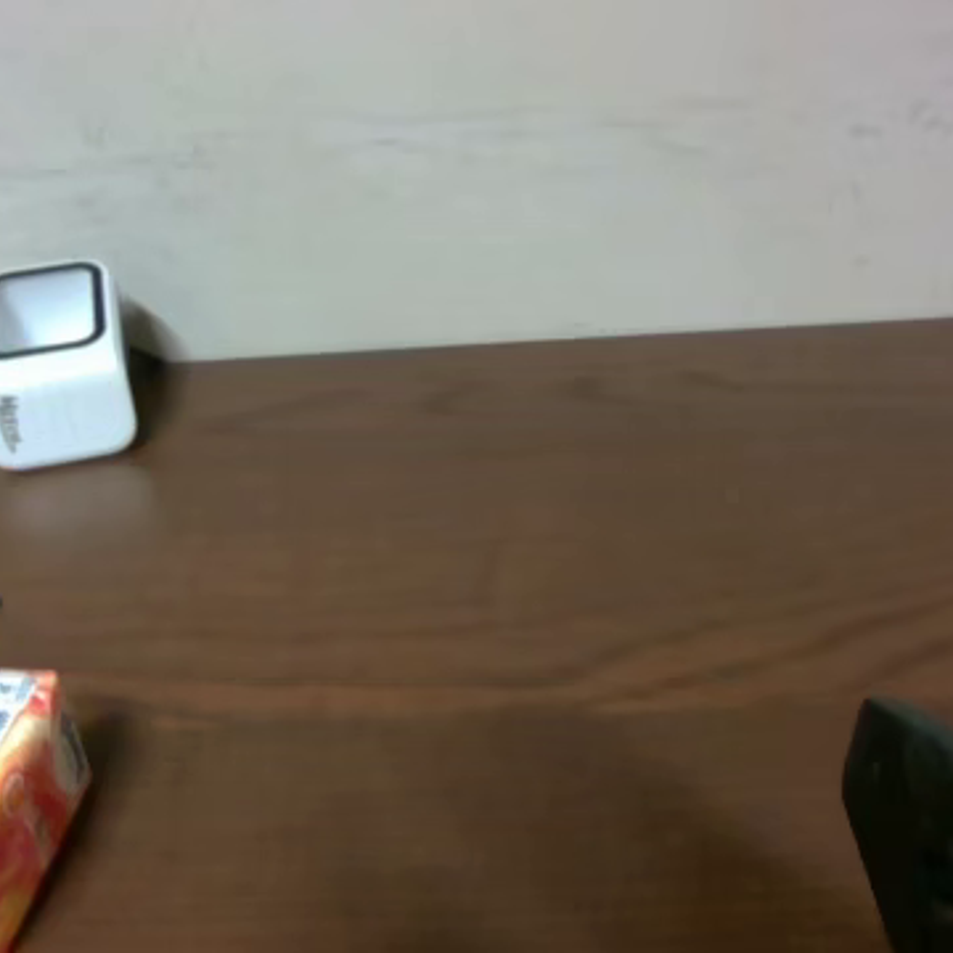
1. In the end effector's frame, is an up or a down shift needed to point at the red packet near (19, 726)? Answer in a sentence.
For pointing at the red packet near (19, 726), the required vertical shift in the tool frame is down.
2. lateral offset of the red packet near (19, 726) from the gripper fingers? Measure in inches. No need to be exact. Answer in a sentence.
For the fingers to line up with the red packet near (19, 726), the hand should shift 4 in to the left.
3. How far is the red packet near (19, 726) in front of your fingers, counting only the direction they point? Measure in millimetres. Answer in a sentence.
To be level with the red packet near (19, 726), the gripper must still advance 129 mm.
